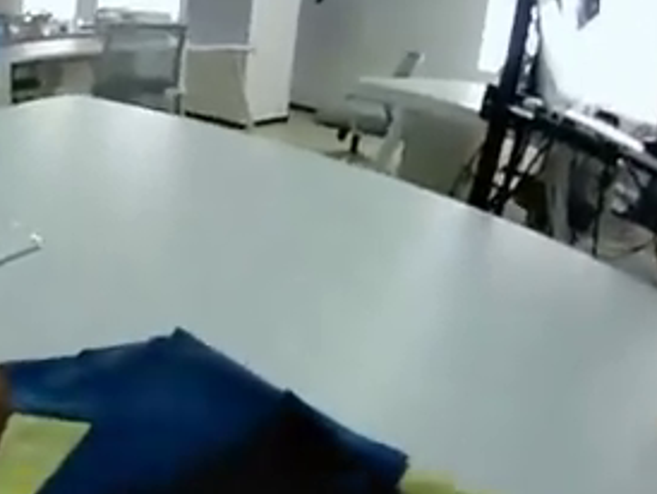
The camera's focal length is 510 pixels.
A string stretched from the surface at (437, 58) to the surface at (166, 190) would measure 4.640 m.
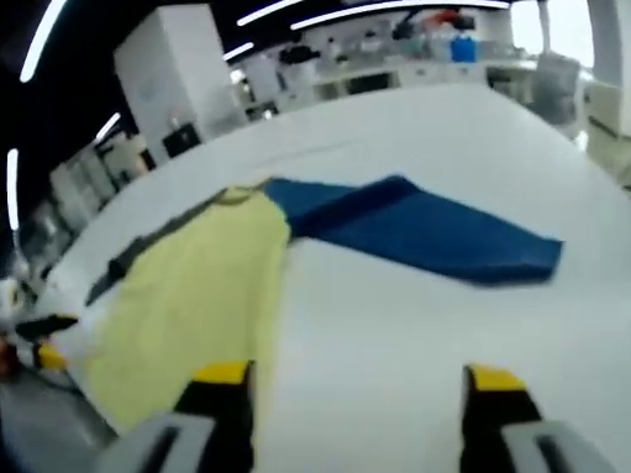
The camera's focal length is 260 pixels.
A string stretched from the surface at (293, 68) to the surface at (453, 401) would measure 2.675 m.
